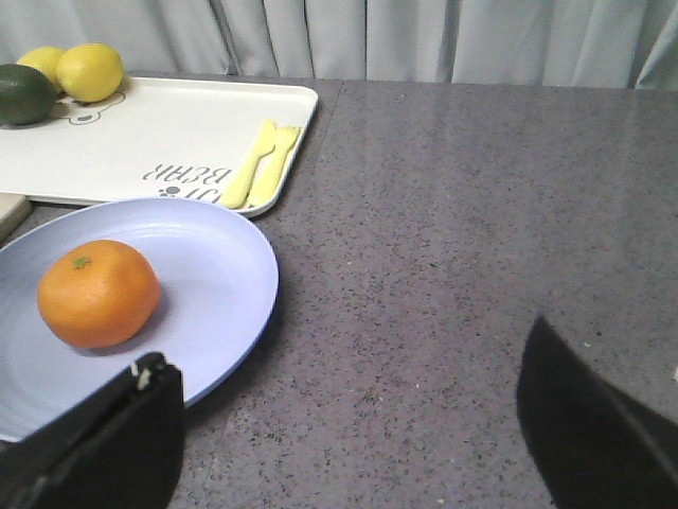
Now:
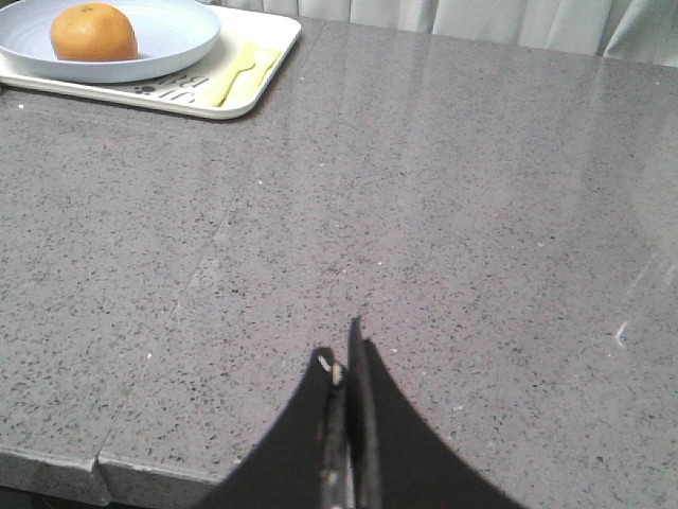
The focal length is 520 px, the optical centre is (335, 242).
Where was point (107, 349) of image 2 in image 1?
out of view
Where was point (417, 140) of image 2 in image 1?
[446, 220]
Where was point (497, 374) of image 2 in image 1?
out of view
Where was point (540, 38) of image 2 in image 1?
[566, 77]
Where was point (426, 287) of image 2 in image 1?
[468, 412]
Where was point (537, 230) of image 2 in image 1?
[582, 325]
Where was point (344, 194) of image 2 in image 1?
[375, 298]
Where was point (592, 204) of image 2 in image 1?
[639, 284]
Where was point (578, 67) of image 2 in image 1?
[610, 105]
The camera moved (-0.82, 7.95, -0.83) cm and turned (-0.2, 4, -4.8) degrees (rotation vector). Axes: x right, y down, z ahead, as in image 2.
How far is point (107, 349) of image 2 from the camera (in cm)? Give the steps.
Same point in image 1: out of view, so can't triangulate
Estimated depth ≈ 27.7 cm
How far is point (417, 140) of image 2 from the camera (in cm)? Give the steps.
Same point in image 1: (446, 220)
Lens distortion: small
Corrected for the turn = (446, 220) rotated by (0.2, -4, 4.8) degrees = (410, 226)
Disparity in y = 226 - 140 = 86 px
Pixels from centre = 226 - 242 = -16 px
Depth = (focal length * move down - pixels from centre * move ahead) / disparity = (520 * 7.95 - (-16) * (-0.83)) / 86 = (4134 - 13.28) / 86 = 4120.72 / 86 = 47.9 cm
